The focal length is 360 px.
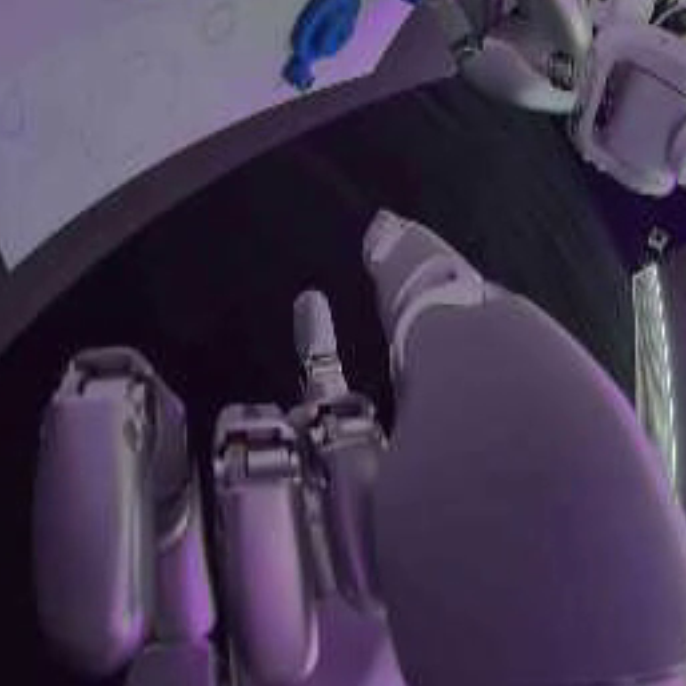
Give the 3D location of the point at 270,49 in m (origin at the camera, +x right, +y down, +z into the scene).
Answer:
(-0.059, -0.173, 0.235)

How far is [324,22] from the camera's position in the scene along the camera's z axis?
234 millimetres

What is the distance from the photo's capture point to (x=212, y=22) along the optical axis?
0.571 ft

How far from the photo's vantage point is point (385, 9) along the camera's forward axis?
0.295 m

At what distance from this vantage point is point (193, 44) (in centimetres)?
17.6

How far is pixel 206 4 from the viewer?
160 mm

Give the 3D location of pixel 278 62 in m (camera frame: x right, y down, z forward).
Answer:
(-0.057, -0.177, 0.256)

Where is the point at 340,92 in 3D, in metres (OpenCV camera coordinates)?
(-0.012, -0.267, 0.441)

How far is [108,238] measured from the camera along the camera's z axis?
10.24 inches

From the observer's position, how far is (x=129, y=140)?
0.193 metres

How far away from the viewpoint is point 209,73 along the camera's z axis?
0.208 metres

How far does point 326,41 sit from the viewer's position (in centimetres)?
24.5
